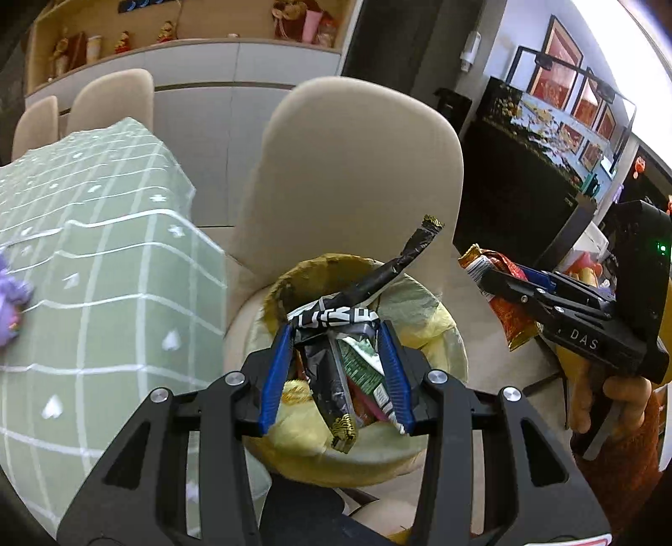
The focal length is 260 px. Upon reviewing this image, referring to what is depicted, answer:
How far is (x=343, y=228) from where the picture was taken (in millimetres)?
479

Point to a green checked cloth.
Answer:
[84, 252]

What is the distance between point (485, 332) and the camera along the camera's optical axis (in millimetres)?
1243

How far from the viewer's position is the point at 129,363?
10.3cm

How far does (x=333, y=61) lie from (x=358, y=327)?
3.683 feet

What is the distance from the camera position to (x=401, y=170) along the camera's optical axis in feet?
1.401

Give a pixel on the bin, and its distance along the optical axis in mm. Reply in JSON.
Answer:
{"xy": [436, 332], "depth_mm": 268}

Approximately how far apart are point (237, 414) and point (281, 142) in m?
0.424

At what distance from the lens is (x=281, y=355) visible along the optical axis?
95 mm

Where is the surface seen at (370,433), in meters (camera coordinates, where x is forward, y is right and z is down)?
(0.167, 0.028, 0.127)

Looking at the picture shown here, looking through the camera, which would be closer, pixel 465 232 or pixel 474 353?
pixel 474 353

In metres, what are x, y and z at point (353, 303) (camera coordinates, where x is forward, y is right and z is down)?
(0.131, 0.010, 0.018)

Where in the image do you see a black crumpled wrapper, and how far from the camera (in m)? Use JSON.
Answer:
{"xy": [336, 325], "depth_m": 0.123}

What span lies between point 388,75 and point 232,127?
199.7 centimetres

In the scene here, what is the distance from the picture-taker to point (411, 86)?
2.130 meters

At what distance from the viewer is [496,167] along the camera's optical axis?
1325 millimetres

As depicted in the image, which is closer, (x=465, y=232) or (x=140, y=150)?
(x=140, y=150)

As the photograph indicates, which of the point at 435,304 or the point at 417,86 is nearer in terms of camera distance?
the point at 435,304

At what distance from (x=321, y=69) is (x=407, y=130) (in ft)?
2.431

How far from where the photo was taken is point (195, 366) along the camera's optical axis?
0.150m
